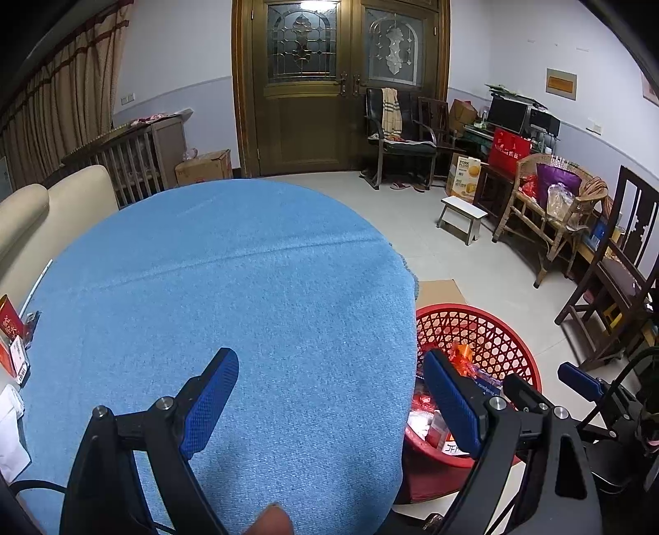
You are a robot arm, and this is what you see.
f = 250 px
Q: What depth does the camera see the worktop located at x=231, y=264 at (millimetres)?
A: about 342 millimetres
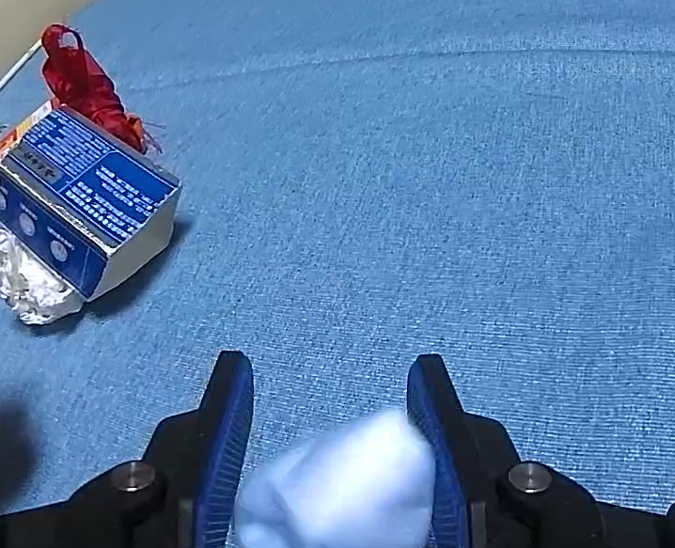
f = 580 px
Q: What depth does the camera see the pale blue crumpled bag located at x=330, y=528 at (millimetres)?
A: about 88 millimetres
